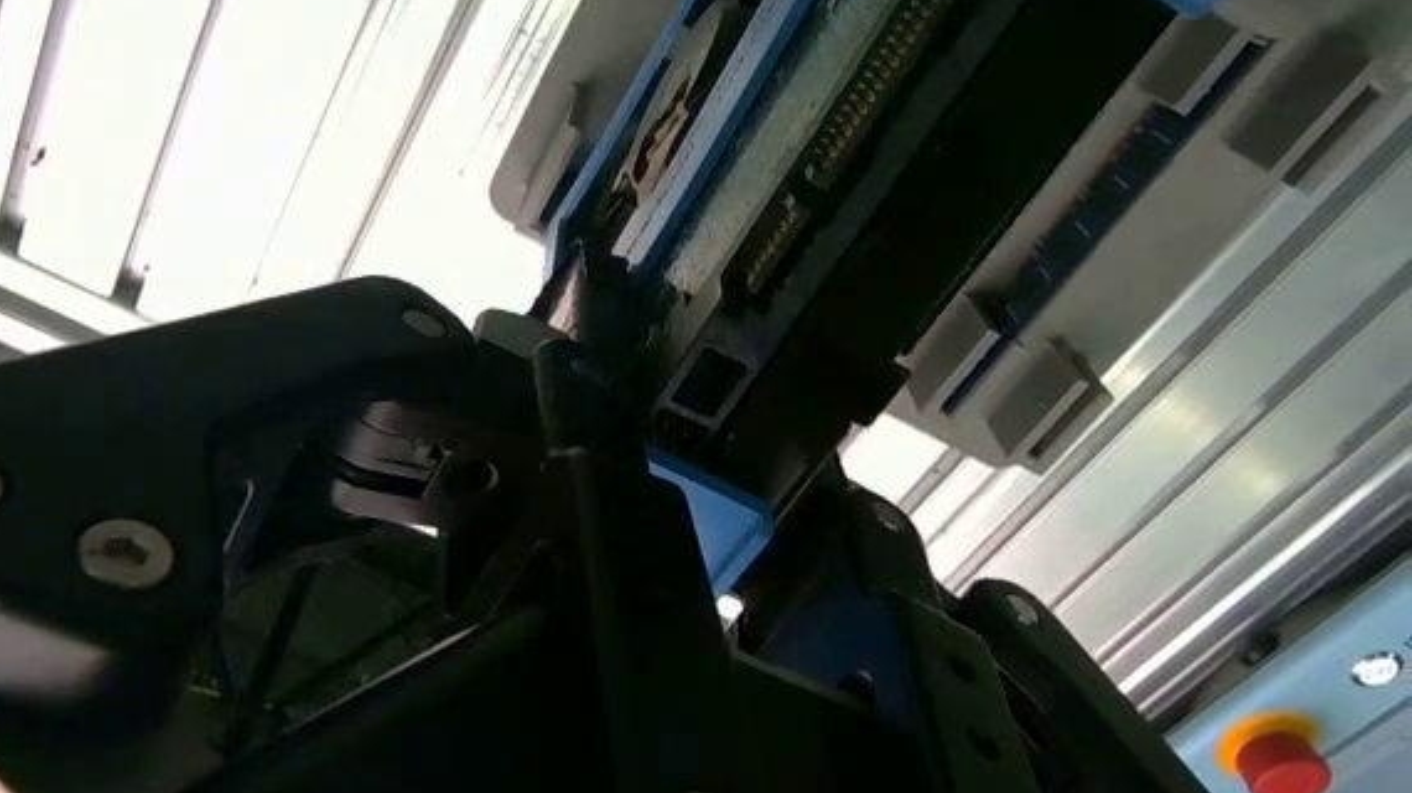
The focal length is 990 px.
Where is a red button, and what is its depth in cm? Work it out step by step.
Location: (1281, 769)
Edge pixels: (1249, 788), (1316, 751)
Size in the image = √((1316 − 1249)² + (788 − 751)²) = 77 px
Physical size ≈ 2.8 cm
Depth = focal length × physical size / size in the image = 990 × 2.8 / 77 = 36.0 cm
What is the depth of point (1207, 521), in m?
0.370
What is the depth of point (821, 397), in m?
0.114
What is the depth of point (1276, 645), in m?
0.375
